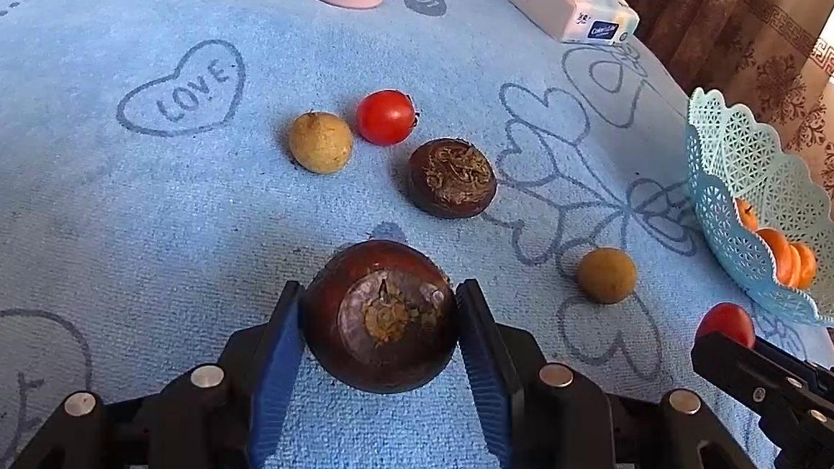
**Question:** Which of the red tomato @ column 387, row 117 or the tissue pack would come nearer the other if slid leftward in the camera's view?
**Answer:** the tissue pack

**Question:** If this picture were rotated 180 degrees, would the tissue pack end up to the left or right of the red tomato @ column 387, row 117?
**Answer:** left

**Question:** If objects were handed over in order from the top of the image to the bottom, which of the red tomato @ column 387, row 117 or the tissue pack would be handed over last?
**Answer:** the red tomato

**Question:** Pulled directly away from the camera, would the red tomato @ column 387, row 117 lead the way ahead of the tissue pack?
**Answer:** no

**Question:** From a fixed spot the same distance from both, which of the red tomato @ column 387, row 117 or the tissue pack would need more zoom to fill the frame?
**Answer:** the red tomato

**Question:** To make 'the tissue pack is ___ the camera than the red tomato @ column 387, row 117' false, which would you put in the blank, farther from or closer to?
**Answer:** closer to

